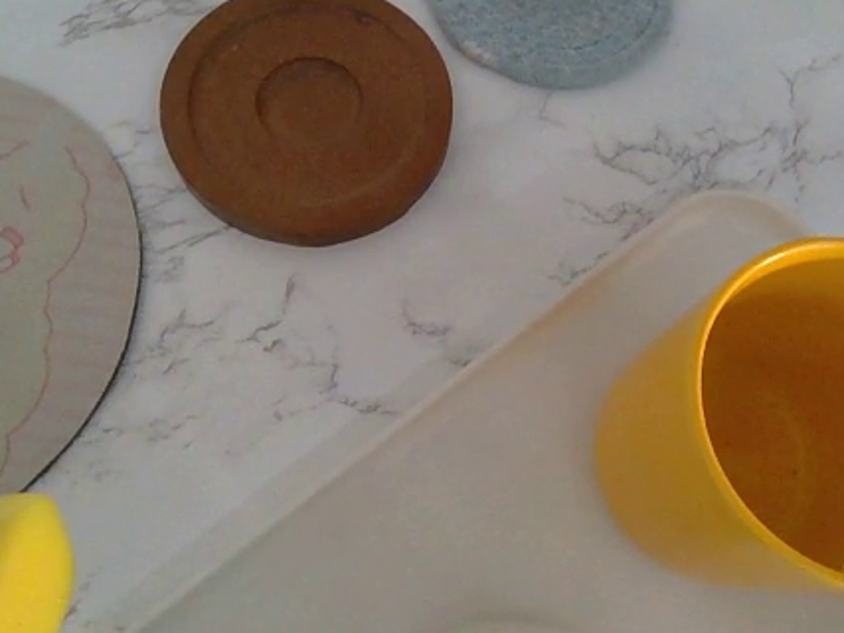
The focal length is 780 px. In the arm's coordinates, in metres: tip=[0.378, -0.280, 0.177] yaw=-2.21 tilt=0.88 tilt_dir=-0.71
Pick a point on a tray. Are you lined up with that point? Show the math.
Tray: at (467, 519)
Spot straight below the gripper: (411, 572)
Gap right in the image ≈ 0.017 m
Gap up in the image ≈ 0.017 m
Image right, in the arm's axes = (cos(yaw), sin(yaw)) = (cos(-2.21), sin(-2.21)) = (-0.597, -0.803)
Image up, in the arm's axes = (-sin(yaw), cos(yaw)) = (0.803, -0.597)
Move = gap right × image right + gap up × image up = 0.017 × (-0.597, -0.803) + 0.017 × (0.803, -0.597) = (0.004, -0.024) m
Goal = tip + move = (0.378, -0.280) + (0.004, -0.024) = (0.382, -0.304) m
Length of the move = √(0.004² + (-0.024)²) = 0.024 m
Lined up (within 0.02 m)? 0.024 ≥ 0.02, so no
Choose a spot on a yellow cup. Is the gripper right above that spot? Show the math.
Yellow cup: at (837, 380)
Spot straight below the gripper: (411, 572)
Gap right in the image ≈ 0.125 m
Gap up in the image ≈ 0.056 m
Image right, in the arm's axes = (cos(yaw), sin(yaw)) = (cos(-2.21), sin(-2.21)) = (-0.597, -0.803)
Image up, in the arm's axes = (-sin(yaw), cos(yaw)) = (0.803, -0.597)
Move = gap right × image right + gap up × image up = 0.125 × (-0.597, -0.803) + 0.056 × (0.803, -0.597) = (-0.030, -0.134) m
Goal = tip + move = (0.378, -0.280) + (-0.030, -0.134) = (0.348, -0.414) m
Length of the move = √((-0.030)² + (-0.134)²) = 0.137 m
Lined up (within 0.02 m)? 0.137 ≥ 0.02, so no
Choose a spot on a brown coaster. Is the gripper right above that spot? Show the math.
Brown coaster: at (305, 95)
Spot straight below the gripper: (411, 572)
Gap right in the image ≈ -0.046 m
Gap up in the image ≈ 0.170 m
Image right, in the arm's axes = (cos(yaw), sin(yaw)) = (cos(-2.21), sin(-2.21)) = (-0.597, -0.803)
Image up, in the arm's axes = (-sin(yaw), cos(yaw)) = (0.803, -0.597)
Move = gap right × image right + gap up × image up = -0.046 × (-0.597, -0.803) + 0.170 × (0.803, -0.597) = (0.164, -0.065) m
Goal = tip + move = (0.378, -0.280) + (0.164, -0.065) = (0.542, -0.345) m
Length of the move = √(0.164² + (-0.065)²) = 0.176 m
Lined up (within 0.02 m)? 0.176 ≥ 0.02, so no
